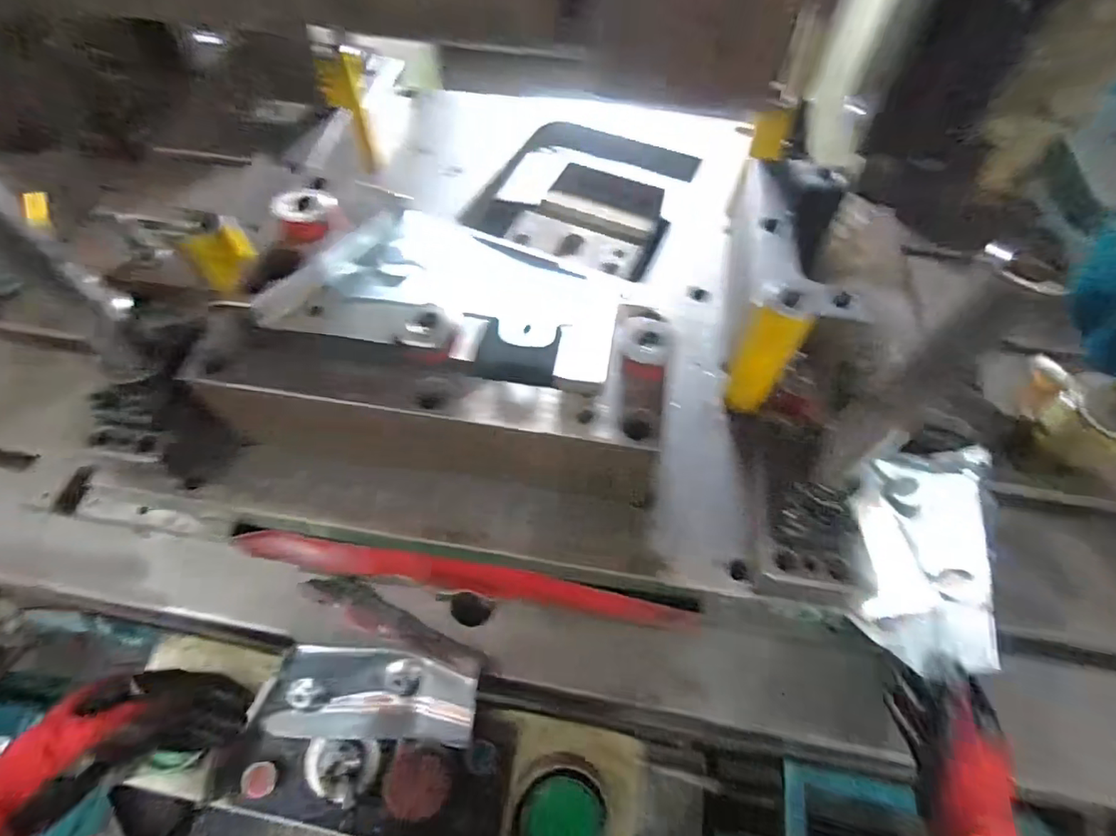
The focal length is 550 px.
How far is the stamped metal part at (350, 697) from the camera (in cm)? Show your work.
Edges: (249, 713), (474, 724)
Physical size ≈ 21.2 cm
Apparent size = √((474 − 249)² + (724 − 713)²) = 225 px
Distance = focal length × physical size / apparent size = 550 × 21.2 / 225 = 51.8 cm
